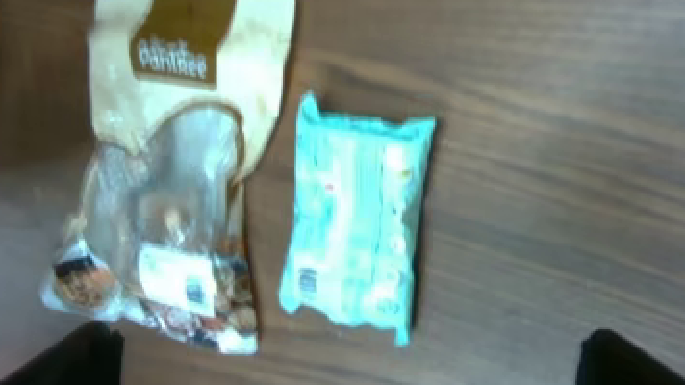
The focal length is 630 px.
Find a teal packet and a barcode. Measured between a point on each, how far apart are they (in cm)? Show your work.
Teal packet: pixel (360, 154), depth ≈ 32.7 cm
Barcode: pixel (308, 270), depth ≈ 34.8 cm
Difference in the image plane ≈ 7.2 cm
Depth difference = 34.8 − 32.7 = 2.1 cm
Straight-line distance = √(difference in the image plane² + depth difference²) = √(7.2² + 2.1²) = 7.5 cm
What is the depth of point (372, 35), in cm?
35.5
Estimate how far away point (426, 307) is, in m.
0.35
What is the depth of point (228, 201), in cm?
37.8
